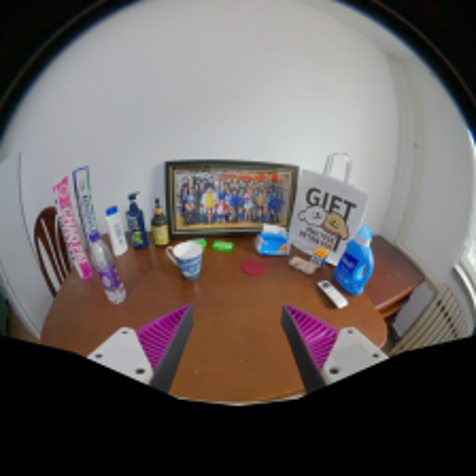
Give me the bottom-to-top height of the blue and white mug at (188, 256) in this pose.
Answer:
11.0 cm.
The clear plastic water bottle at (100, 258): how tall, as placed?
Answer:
20.8 cm.
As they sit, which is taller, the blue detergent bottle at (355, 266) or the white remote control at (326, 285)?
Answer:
The blue detergent bottle.
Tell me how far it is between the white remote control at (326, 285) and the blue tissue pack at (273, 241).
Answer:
27.8 cm.
